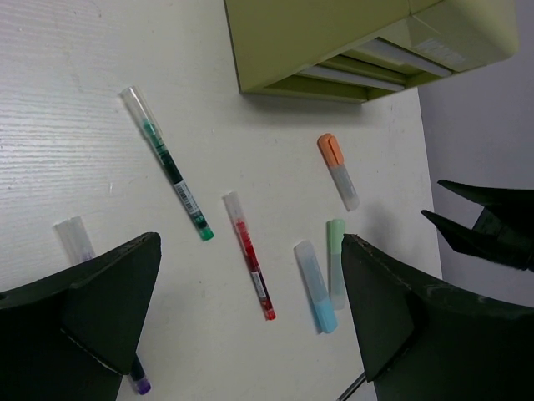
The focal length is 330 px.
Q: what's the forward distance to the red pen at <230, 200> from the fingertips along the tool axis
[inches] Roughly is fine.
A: 5in from the fingertips.
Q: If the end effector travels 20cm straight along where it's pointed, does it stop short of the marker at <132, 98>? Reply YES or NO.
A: NO
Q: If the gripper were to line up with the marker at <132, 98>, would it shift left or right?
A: Left!
